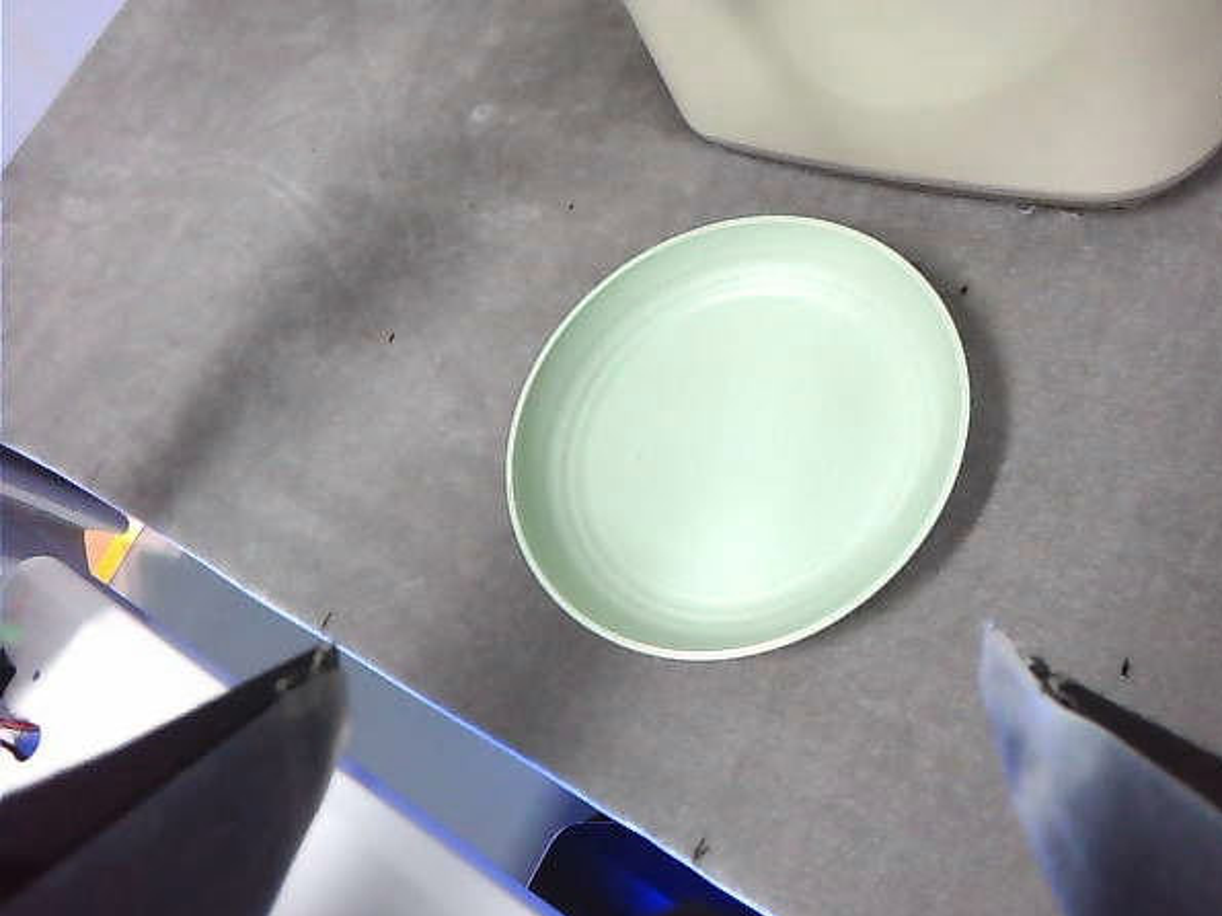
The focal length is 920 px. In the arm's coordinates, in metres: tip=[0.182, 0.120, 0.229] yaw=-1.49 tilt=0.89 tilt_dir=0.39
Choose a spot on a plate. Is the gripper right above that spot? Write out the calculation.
Plate: at (740, 432)
Going straight down, the gripper lands at: (887, 841)
Gap right in the picture ≈ -0.044 m
Gap up in the picture ≈ 0.162 m
Picture right, in the arm's axes = (cos(yaw), sin(yaw)) = (cos(-1.49), sin(-1.49)) = (0.081, -0.997)
Picture up, in the arm's axes = (-sin(yaw), cos(yaw)) = (0.997, 0.081)
Move = gap right * picture right + gap up * picture up = -0.044 * (0.081, -0.997) + 0.162 * (0.997, 0.081) = (0.158, 0.057) m
Goal = tip + move = (0.182, 0.120) + (0.158, 0.057) = (0.340, 0.177) m
Length of the move = sqrt(0.158^2 + 0.057^2) = 0.168 m
Lined up (within 0.02 m)? 0.168 >= 0.02, so no
